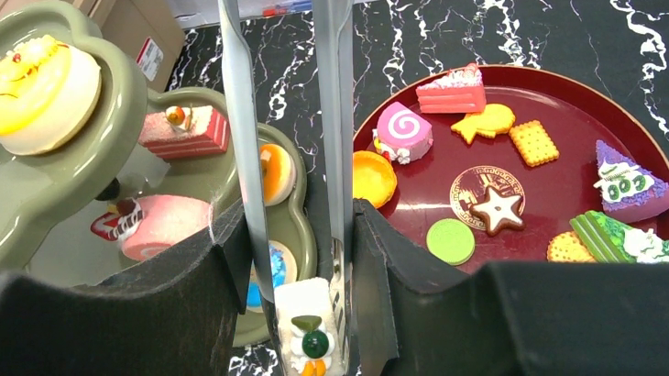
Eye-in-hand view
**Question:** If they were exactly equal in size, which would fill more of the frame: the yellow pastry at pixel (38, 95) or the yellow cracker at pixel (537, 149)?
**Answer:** The yellow pastry.

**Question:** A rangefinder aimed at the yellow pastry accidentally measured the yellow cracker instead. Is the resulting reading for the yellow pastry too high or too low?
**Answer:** Too high.

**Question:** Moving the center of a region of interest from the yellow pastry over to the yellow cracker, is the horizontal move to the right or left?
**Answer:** Right.

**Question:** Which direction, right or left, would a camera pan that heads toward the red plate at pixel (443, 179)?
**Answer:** Right.

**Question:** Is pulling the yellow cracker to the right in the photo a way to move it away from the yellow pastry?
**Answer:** Yes.

